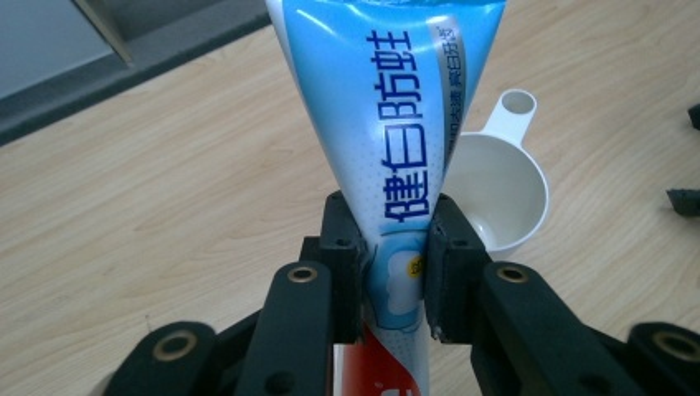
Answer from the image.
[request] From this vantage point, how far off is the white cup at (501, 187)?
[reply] approx. 23.1 centimetres
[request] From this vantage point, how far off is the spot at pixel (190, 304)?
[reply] approx. 28.1 centimetres
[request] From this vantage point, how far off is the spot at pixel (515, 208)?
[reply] approx. 22.6 centimetres
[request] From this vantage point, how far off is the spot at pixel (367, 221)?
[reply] approx. 8.6 centimetres
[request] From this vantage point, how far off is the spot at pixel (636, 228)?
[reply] approx. 27.8 centimetres
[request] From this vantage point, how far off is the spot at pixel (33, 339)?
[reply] approx. 28.0 centimetres
